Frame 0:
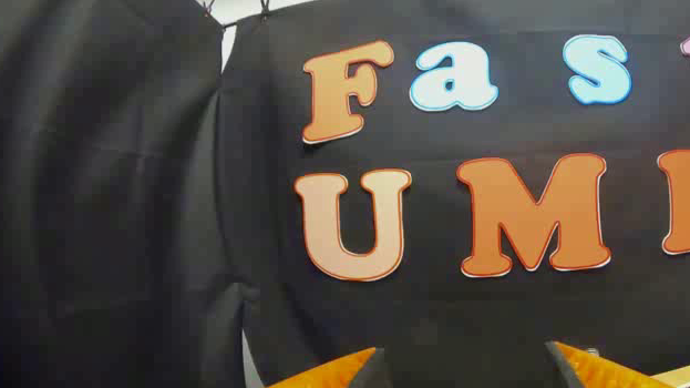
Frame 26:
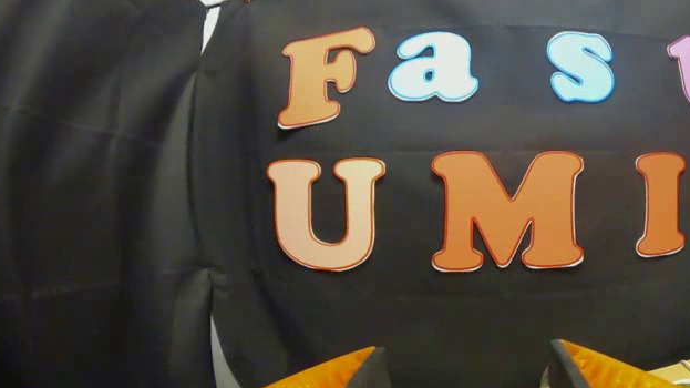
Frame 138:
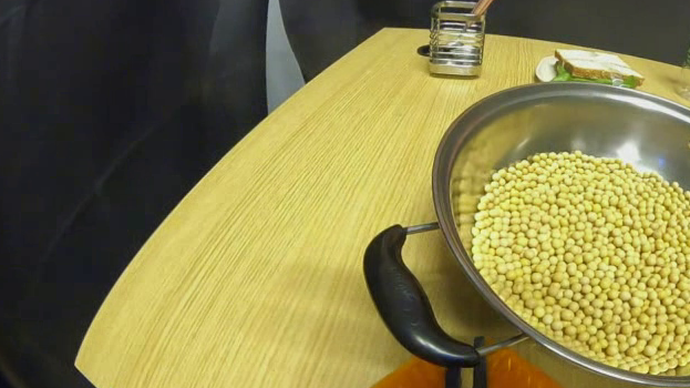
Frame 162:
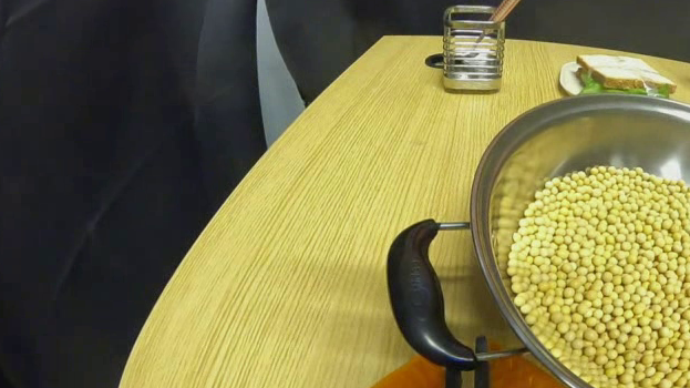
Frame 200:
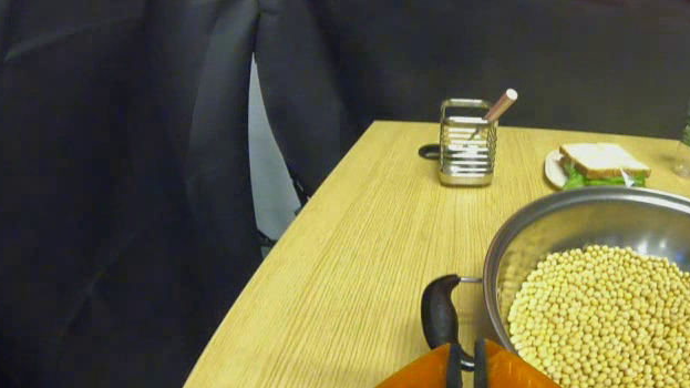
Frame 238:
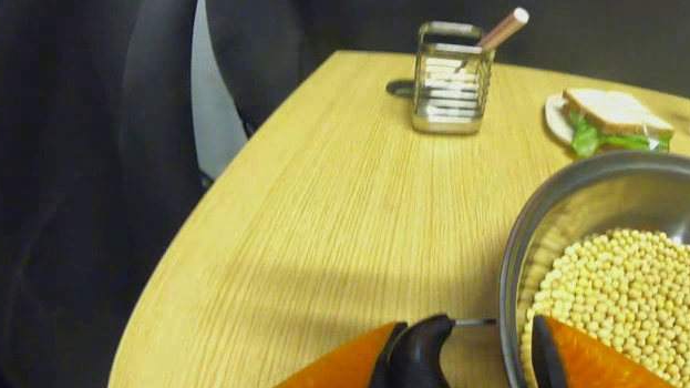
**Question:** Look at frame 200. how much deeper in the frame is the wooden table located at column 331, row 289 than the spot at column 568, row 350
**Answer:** 111 mm.

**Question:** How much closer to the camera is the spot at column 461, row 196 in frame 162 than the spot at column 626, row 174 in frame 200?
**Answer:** 86 mm.

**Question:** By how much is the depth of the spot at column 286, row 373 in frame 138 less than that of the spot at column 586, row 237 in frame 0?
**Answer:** 480 mm.

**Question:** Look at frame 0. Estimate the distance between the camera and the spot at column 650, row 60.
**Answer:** 594 mm.

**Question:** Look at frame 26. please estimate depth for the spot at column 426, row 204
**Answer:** 792 mm.

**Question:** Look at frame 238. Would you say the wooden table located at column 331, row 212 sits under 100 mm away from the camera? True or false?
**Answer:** False.

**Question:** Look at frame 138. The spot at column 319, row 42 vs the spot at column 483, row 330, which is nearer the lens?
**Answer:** The spot at column 483, row 330.

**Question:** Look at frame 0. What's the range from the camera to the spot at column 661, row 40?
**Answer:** 576 mm.

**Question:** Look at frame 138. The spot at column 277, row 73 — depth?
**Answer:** 832 mm.

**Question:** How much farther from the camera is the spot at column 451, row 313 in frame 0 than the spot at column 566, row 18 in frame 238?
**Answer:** 315 mm.

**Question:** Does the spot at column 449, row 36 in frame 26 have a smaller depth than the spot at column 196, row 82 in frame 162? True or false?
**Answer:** False.

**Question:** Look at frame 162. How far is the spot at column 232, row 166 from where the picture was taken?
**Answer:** 729 mm.

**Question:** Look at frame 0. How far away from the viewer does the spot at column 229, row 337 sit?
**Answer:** 894 mm.

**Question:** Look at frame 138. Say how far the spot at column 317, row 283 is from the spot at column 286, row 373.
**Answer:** 70 mm.

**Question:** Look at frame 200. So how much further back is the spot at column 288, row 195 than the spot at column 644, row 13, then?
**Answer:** 578 mm.

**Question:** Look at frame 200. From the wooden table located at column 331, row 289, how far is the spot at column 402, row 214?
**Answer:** 135 mm.

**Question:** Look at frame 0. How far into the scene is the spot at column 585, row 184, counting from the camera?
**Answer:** 659 mm.

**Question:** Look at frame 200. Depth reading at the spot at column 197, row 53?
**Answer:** 611 mm.

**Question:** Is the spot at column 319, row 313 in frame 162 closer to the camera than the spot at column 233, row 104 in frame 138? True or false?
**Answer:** True.

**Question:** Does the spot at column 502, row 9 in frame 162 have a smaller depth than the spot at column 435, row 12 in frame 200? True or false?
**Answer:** True.

